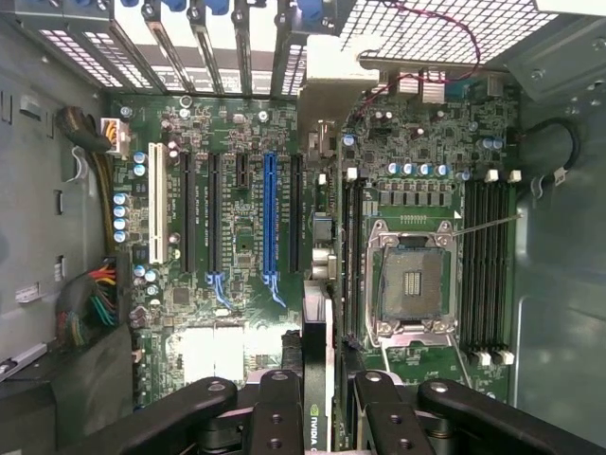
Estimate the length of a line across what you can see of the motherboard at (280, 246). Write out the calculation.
True size ~ 31.4 cm
Edge pixels: (120, 249), (512, 244)
Size in pixels = sqrt((512 - 120)**2 + (249 - 244)**2) = 392 px
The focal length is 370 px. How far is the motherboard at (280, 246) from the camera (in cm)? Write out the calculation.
Distance = focal length * true size / size in pixels = 370 * 31.4 / 392 = 29.6 cm
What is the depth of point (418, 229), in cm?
30.3
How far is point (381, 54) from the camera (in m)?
0.251
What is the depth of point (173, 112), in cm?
27.7
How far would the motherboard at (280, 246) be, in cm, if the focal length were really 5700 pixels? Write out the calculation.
Distance = focal length * true size / size in pixels = 5700 * 31.4 / 392 = 456.6 cm
